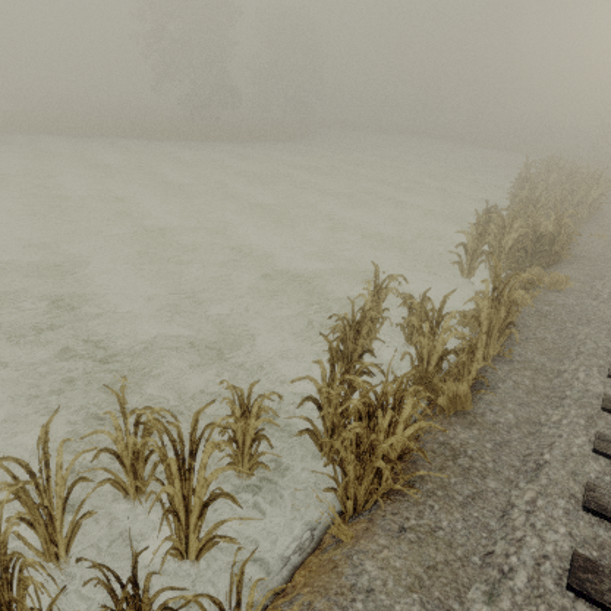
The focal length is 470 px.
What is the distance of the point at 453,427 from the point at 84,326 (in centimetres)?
658

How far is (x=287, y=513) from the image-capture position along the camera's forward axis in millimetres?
5105

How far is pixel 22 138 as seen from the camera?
28727 millimetres

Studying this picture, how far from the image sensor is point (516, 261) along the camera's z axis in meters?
13.1

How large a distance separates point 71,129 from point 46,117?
5147mm

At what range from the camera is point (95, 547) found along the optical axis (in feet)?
14.6

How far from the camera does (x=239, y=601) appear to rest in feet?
9.41

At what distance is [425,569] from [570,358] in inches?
193

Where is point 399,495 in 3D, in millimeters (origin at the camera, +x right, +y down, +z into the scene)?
(905, 1865, 4570)

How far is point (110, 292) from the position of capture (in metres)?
9.93

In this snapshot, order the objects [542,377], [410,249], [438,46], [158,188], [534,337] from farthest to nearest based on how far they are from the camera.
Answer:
[438,46]
[158,188]
[410,249]
[534,337]
[542,377]

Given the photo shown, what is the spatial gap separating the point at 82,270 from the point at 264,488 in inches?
311

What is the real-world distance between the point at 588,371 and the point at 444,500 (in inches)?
144

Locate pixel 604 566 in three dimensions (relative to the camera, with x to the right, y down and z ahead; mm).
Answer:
(2359, 2075, 3790)

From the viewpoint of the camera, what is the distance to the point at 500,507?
450cm

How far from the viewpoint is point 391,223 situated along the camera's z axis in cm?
1778

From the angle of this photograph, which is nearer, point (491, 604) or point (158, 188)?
point (491, 604)

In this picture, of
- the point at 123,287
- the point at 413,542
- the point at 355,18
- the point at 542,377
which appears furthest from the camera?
the point at 355,18

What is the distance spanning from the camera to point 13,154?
23.8 metres

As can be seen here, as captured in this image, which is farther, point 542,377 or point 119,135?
point 119,135

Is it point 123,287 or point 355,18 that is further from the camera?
point 355,18
